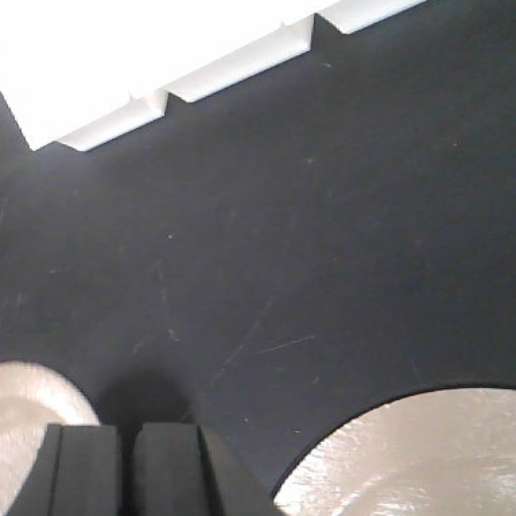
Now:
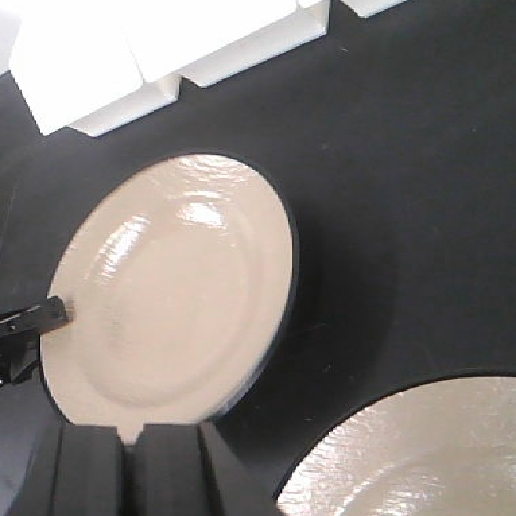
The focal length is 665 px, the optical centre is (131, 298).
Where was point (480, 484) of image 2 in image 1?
[466, 495]
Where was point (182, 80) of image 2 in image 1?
[169, 95]
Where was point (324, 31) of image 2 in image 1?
[307, 47]
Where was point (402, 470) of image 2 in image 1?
[389, 482]
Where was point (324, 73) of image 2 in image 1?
[308, 88]
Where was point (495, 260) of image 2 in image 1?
[478, 272]
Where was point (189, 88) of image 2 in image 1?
[176, 103]
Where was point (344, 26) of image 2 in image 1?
[327, 42]
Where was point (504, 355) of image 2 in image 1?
[488, 366]
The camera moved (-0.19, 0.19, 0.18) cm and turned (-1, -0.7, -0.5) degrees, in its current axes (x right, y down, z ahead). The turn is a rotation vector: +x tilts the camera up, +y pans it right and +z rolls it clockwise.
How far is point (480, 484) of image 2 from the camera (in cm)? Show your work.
Match in image 1: (466, 495)
Lens distortion: small
Corrected for the turn = (466, 495) rotated by (1, 0.7, 0.5) degrees = (473, 487)
Shift in x = 473 - 480 = -7 px, too small to triangulate
Depth ~ 28.4 cm
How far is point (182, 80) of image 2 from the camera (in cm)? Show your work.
Match in image 1: (169, 95)
Lens distortion: small
Corrected for the turn = (169, 95) rotated by (1, 0.7, 0.5) degrees = (179, 82)
Shift in x = 179 - 182 = -3 px, too small to triangulate
Depth ~ 63.0 cm
